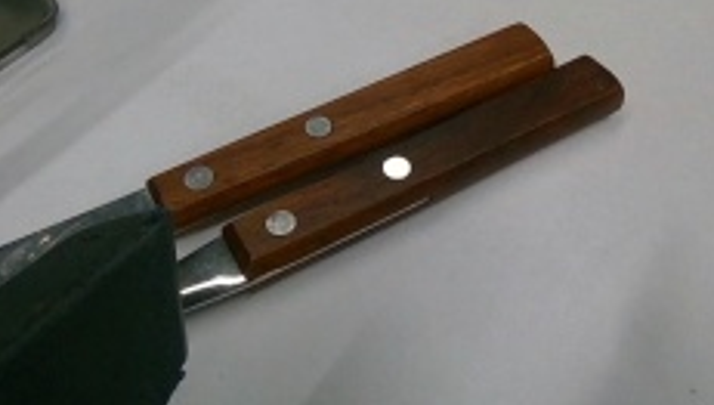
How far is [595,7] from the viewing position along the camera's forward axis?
187mm

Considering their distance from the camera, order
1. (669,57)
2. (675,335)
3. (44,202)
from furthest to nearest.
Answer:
(669,57), (44,202), (675,335)

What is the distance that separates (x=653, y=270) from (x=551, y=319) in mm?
26

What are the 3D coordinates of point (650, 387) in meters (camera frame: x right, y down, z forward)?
(0.056, 0.036, 0.123)

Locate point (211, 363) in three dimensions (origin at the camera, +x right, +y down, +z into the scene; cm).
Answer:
(-2.6, 3.0, 12.9)

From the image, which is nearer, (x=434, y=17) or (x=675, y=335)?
(x=675, y=335)

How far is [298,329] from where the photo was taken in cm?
13.3

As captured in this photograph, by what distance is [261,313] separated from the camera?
135 mm

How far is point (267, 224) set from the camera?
0.136 meters

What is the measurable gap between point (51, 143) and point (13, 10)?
3.7 cm

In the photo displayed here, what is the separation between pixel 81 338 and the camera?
70mm

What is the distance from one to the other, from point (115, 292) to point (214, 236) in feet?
0.224

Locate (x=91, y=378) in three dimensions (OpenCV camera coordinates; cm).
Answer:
(-2.6, 1.8, 7.2)

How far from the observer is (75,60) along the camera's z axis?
6.95 inches

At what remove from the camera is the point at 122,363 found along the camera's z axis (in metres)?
0.077

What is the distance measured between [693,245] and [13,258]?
135 mm

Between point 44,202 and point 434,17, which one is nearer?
point 44,202

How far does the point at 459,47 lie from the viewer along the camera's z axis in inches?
6.39

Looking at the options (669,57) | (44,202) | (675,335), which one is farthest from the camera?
(669,57)

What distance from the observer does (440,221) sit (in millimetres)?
146

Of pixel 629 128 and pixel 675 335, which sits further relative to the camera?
pixel 629 128

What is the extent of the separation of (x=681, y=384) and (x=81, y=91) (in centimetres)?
14.9

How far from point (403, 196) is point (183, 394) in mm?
56
